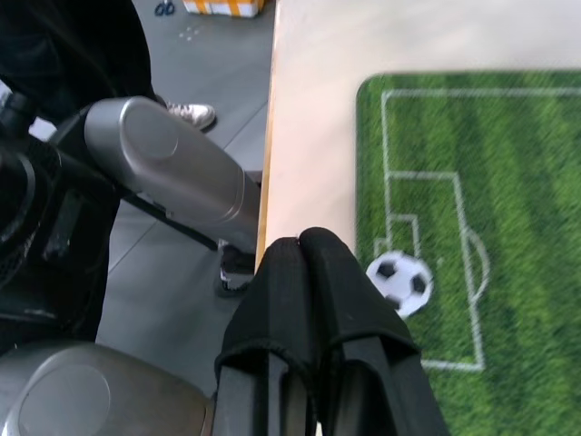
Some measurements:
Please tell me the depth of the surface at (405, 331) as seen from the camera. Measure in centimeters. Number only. 6.3
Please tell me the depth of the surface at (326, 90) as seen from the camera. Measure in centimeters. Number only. 19.4
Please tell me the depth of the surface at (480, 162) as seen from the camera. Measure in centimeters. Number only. 16.1
